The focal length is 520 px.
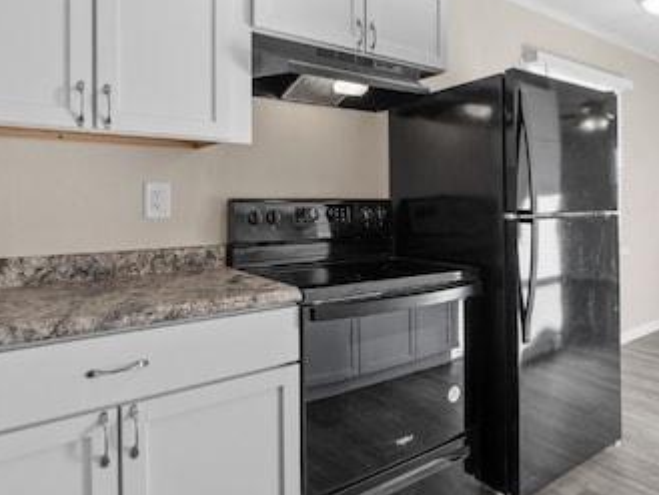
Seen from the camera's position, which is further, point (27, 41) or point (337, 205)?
point (337, 205)

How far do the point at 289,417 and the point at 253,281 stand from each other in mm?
434

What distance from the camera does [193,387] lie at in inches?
57.9

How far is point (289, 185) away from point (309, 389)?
3.12 ft

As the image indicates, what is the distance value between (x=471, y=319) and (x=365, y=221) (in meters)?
0.68

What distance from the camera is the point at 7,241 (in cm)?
181

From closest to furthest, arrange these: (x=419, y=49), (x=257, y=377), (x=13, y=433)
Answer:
1. (x=13, y=433)
2. (x=257, y=377)
3. (x=419, y=49)

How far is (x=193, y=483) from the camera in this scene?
1.51 m

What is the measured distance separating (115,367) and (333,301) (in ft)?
1.97

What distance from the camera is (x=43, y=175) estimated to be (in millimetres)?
1843

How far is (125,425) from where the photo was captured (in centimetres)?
139

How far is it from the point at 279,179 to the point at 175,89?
66 centimetres

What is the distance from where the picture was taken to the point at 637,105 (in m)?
3.94

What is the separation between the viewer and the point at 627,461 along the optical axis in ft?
7.54

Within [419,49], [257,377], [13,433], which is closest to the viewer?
[13,433]

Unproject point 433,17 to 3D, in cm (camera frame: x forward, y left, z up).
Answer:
(224, -49, 106)

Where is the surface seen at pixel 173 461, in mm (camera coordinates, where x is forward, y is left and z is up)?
(1475, 384, -544)

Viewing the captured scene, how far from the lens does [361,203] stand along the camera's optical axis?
2387 mm

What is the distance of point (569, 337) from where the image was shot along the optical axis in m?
2.15

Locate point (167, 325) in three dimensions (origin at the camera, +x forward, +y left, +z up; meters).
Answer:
(1.43, 0.40, -0.19)

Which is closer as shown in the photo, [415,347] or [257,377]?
[257,377]

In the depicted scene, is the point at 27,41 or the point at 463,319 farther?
the point at 463,319

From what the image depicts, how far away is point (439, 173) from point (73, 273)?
1.43 metres
